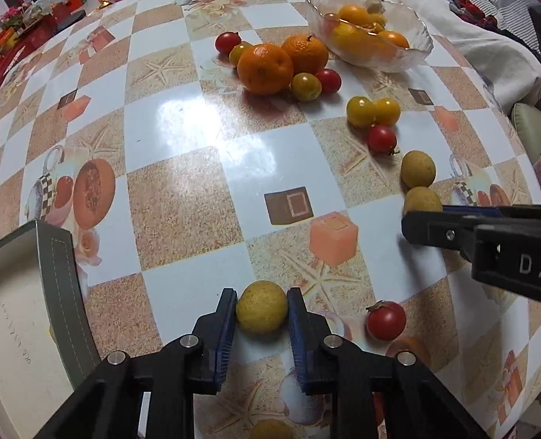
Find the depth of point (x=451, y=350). Approximately 121 mm.
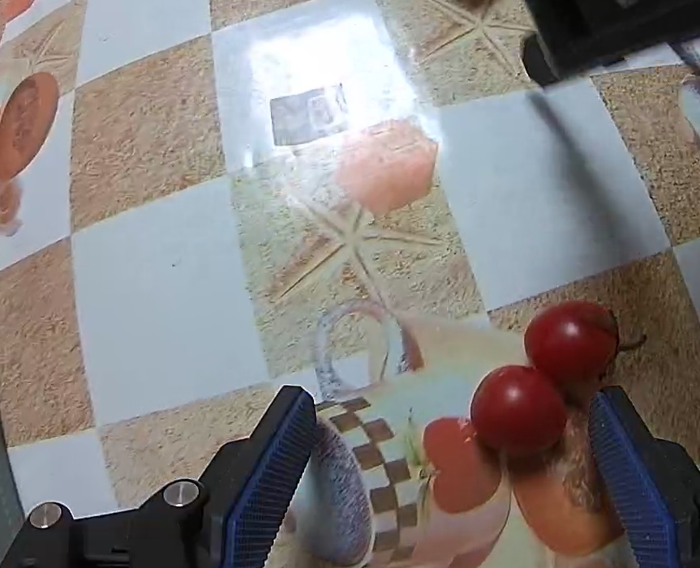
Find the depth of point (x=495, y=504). Approximately 122 mm.
